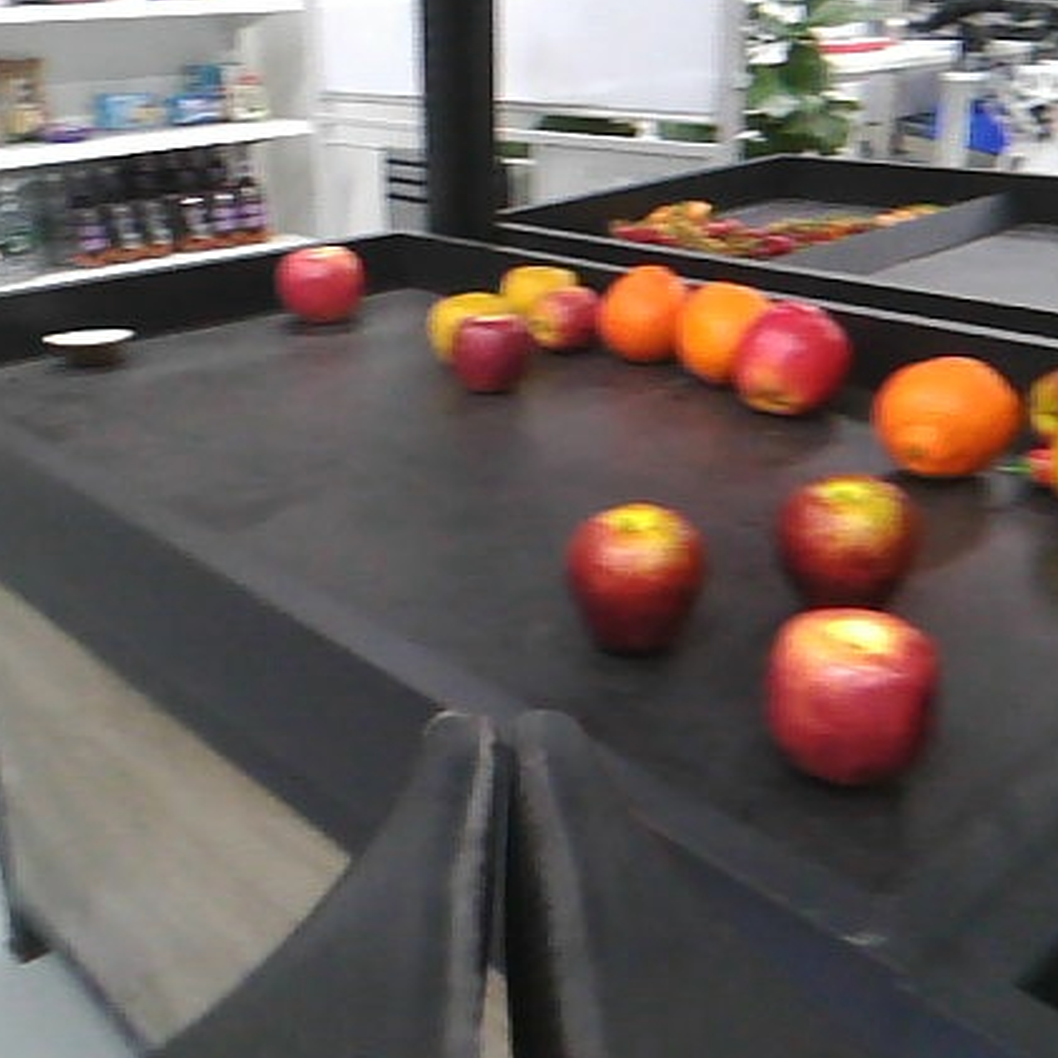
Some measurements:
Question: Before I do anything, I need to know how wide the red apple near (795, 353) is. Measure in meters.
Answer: about 0.092m

